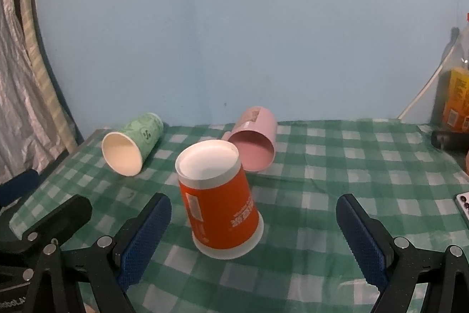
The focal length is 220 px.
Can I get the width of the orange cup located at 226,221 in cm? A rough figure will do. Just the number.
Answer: 6
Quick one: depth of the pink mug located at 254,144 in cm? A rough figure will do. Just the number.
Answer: 36
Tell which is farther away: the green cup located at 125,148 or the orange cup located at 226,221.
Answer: green cup
